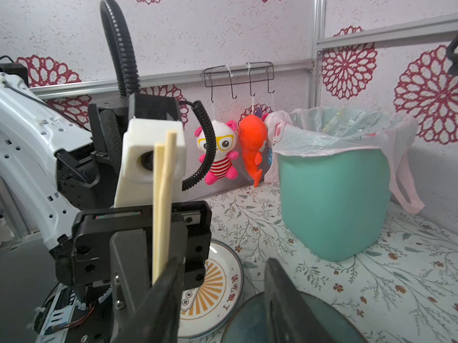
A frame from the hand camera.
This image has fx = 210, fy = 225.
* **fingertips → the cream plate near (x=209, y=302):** 13.9 inches
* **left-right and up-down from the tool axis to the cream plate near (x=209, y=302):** left 1.0 inches; down 12.2 inches
